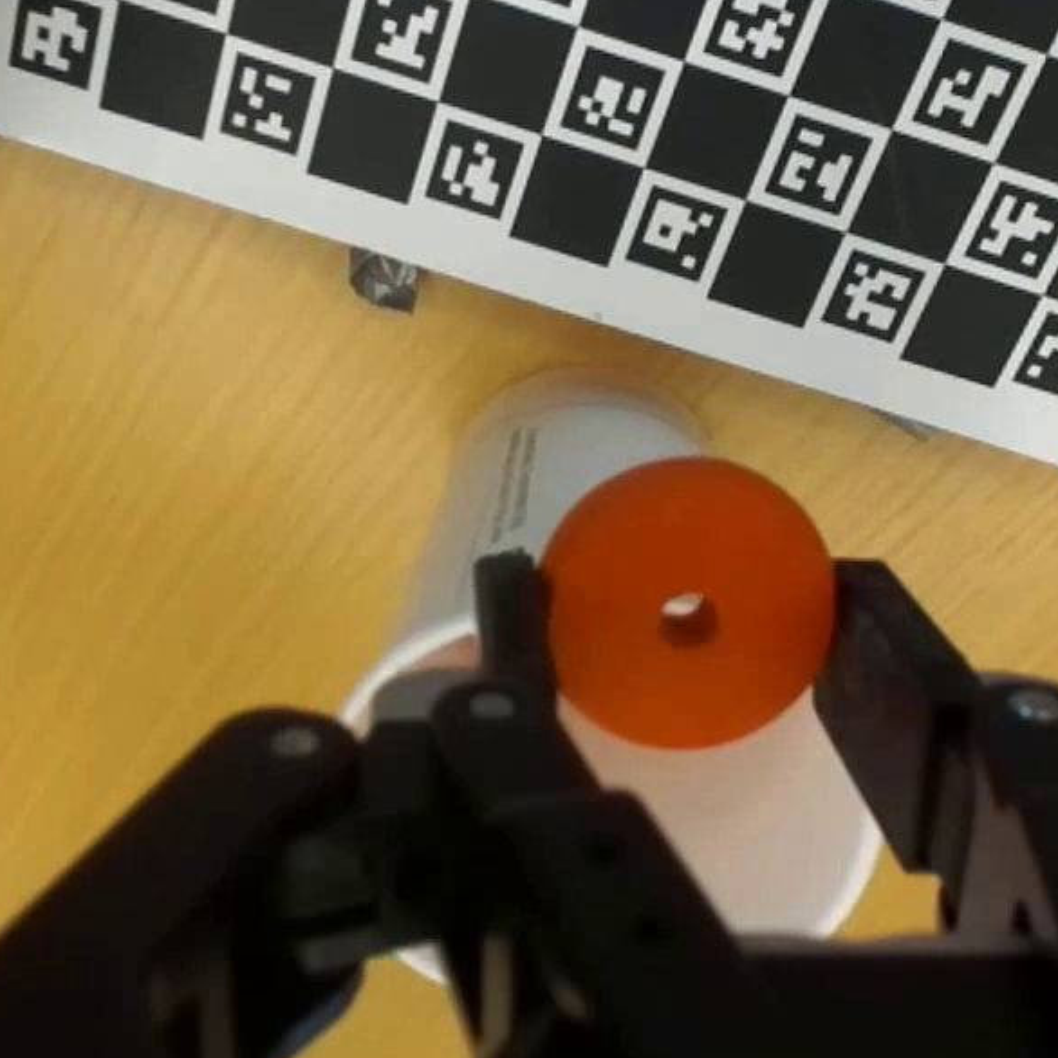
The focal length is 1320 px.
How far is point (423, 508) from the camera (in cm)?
30.5
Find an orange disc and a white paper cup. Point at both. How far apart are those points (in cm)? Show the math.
Orange disc: at (685, 556), depth ≈ 15.8 cm
White paper cup: at (757, 804), depth ≈ 23.1 cm
Offset across the image ≈ 5.5 cm
Depth offset = 23.1 - 15.8 = 7.3 cm
Total distance = √(offset across the image² + depth offset²) = √(5.5² + 7.3²) = 9.1 cm
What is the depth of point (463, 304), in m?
0.280
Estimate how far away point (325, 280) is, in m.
0.279
